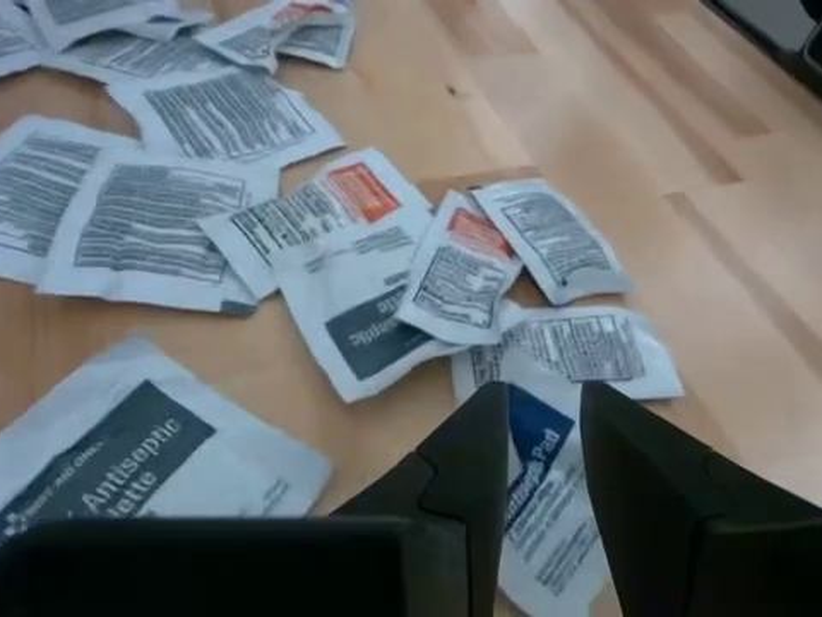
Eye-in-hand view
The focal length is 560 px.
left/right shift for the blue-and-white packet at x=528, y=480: Left: 0.3 cm.
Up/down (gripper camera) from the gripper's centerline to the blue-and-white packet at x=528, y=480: Down.
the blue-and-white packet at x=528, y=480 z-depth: 12.2 cm.
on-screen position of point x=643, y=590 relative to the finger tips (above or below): Below.
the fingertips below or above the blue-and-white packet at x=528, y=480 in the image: Above.
